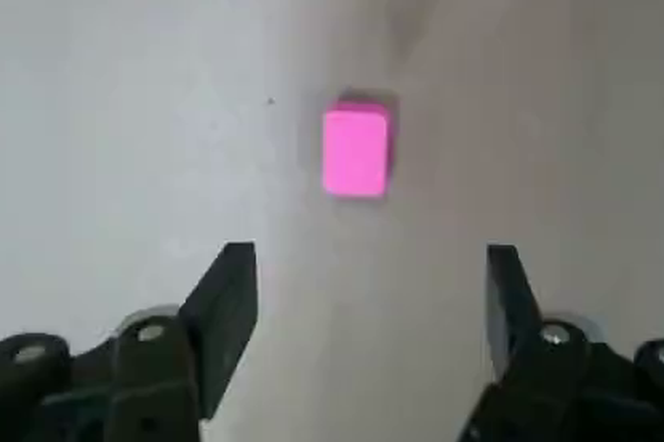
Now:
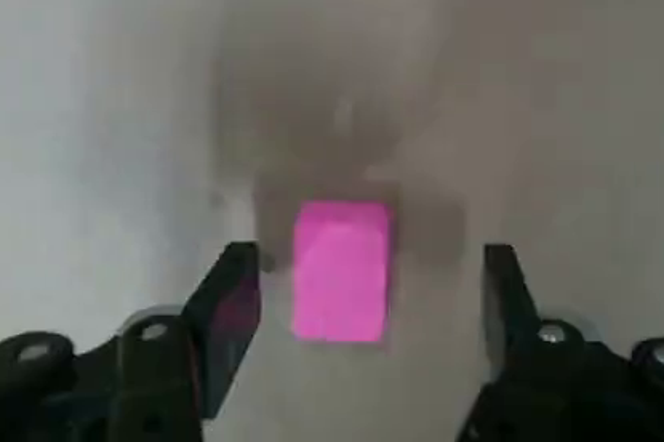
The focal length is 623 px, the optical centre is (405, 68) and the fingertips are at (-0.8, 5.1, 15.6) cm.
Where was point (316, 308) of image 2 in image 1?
[336, 173]
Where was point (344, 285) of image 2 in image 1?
[356, 159]
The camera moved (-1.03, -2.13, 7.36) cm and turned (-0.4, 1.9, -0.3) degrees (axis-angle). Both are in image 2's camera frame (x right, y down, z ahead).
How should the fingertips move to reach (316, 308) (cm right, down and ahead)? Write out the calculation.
Same point in image 1: (336, 173)
Lens distortion: small
Corrected for the turn = (336, 173) rotated by (0.4, -1.9, 0.3) degrees = (315, 169)
Disparity in y = 169 - 308 = -139 px
Pixels from centre = 169 - 68 = 101 px
Depth = (focal length * move down - pixels from centre * move ahead) / disparity = (623 * (-2.13) - 101 * 7.36) / (-139) = (-1326.99 - 743.36) / (-139) = -2070.35 / (-139) = 14.9 cm
Right of the camera = (x - centre x) * depth / focal length = (316 - 405) * 14.9 / 623 = -2.1 cm
Down from the camera = (y - centre y) * depth / focal length = (308 - 68) * 14.9 / 623 = 5.7 cm
Offset = (right, down, depth) - fingertips = (-2.1, 5.7, 14.9) - (-0.8, 5.1, 15.6) = (-1.3, 0.6, -0.7) cm
Would closing now pinch that exact spot? yes
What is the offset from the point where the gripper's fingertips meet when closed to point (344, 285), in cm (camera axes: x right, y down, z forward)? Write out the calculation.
Same point in image 1: (356, 159)
Lens distortion: small
Corrected for the turn = (356, 159) rotated by (0.4, -1.9, 0.3) degrees = (335, 155)
Disparity in y = 155 - 285 = -130 px
Pixels from centre = 155 - 68 = 87 px
Depth = (focal length * move down - pixels from centre * move ahead) / disparity = (623 * (-2.13) - 87 * 7.36) / (-130) = (-1326.99 - 640.32) / (-130) = -1967.31 / (-130) = 15.1 cm
Right of the camera = (x - centre x) * depth / focal length = (344 - 405) * 15.1 / 623 = -1.5 cm
Down from the camera = (y - centre y) * depth / focal length = (285 - 68) * 15.1 / 623 = 5.3 cm
Offset = (right, down, depth) - fingertips = (-1.5, 5.3, 15.1) - (-0.8, 5.1, 15.6) = (-0.7, 0.2, -0.5) cm
Would closing now pinch that exact spot? yes
